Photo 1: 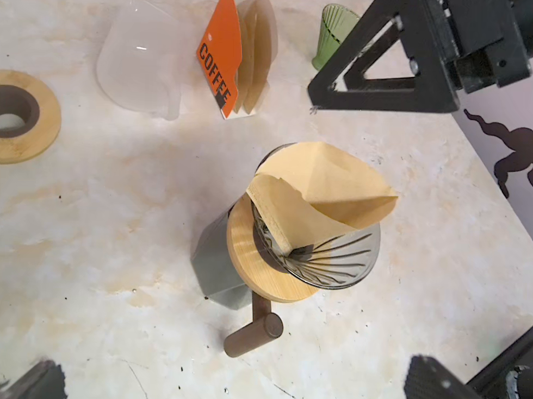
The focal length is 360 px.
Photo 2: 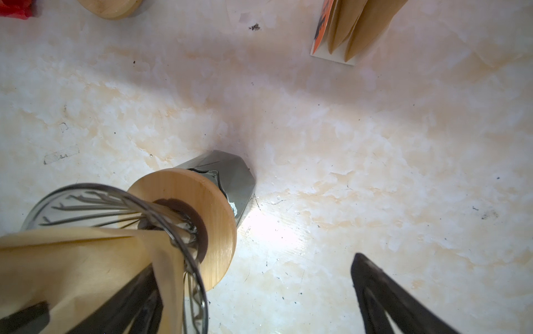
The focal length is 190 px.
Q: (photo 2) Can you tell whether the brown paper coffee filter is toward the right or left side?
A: right
